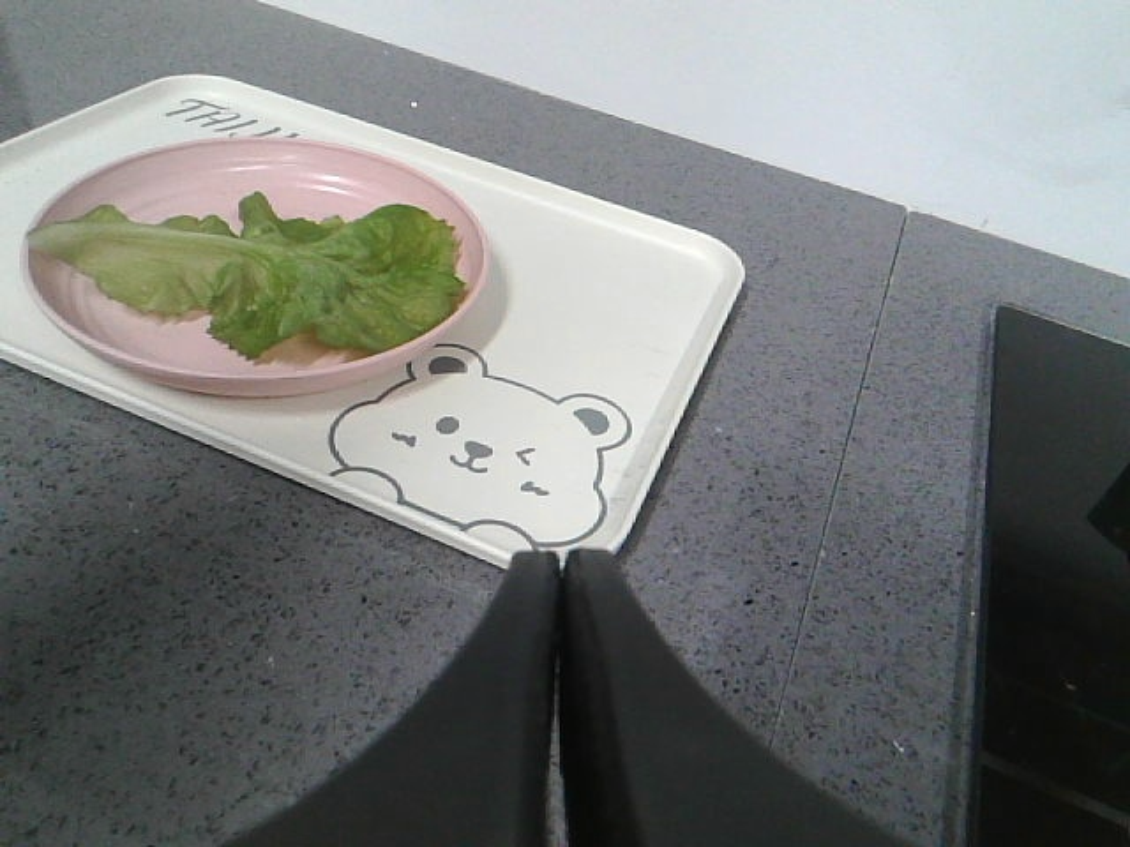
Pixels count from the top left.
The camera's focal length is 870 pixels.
Not the length, the width: how wide is the bear drawing in centimetres? Round it. Write numbers in words.
=> Eleven centimetres.
distance camera the pink plate
Report lengths in centimetres. Round it. Write numbers in words.
=> Forty-seven centimetres.
